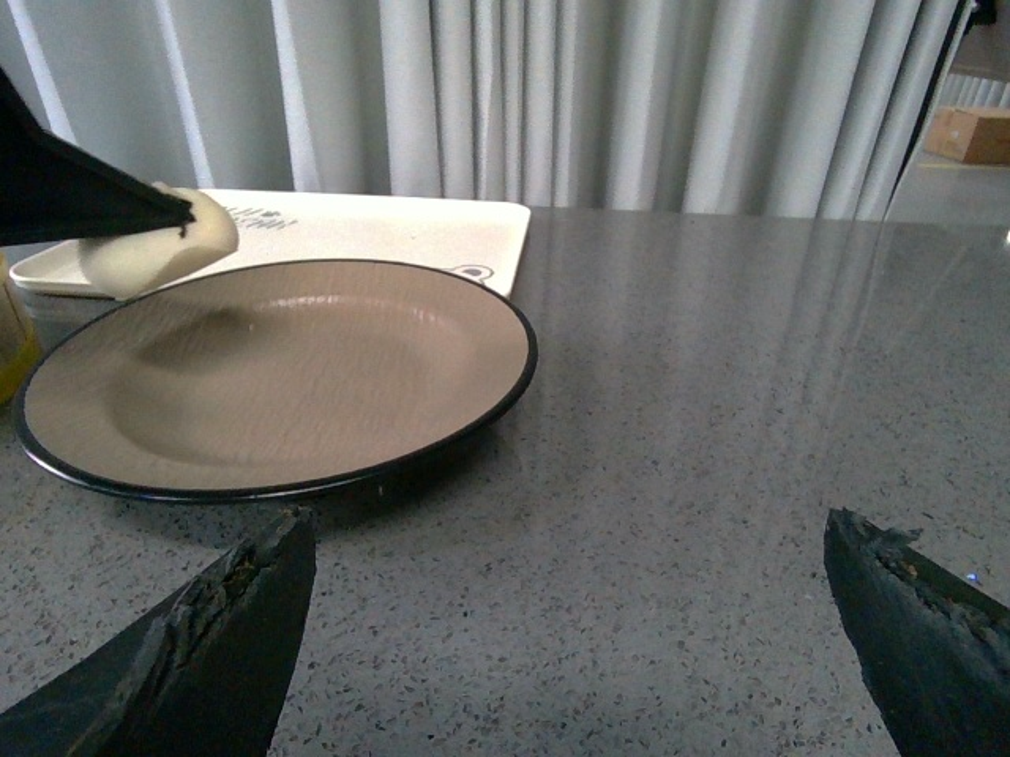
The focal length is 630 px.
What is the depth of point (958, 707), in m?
0.074
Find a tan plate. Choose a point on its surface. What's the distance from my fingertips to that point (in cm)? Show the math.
Where the fingertips would meet: at (554, 527), depth ≈ 10.0 cm
Tan plate: at (281, 379), depth ≈ 32.5 cm
Ahead = object depth − fingertip depth = 32.5 − 10.0 = 22.5 cm
Right of the fingertips ≈ -12.4 cm
Down from the fingertips ≈ -2.6 cm
Straight-line distance = √(ahead² + right² + down²) = √(22.5² + (-12.4)² + (-2.6)²) = 25.8 cm
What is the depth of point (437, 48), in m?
0.626
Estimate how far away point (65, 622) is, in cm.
21.6
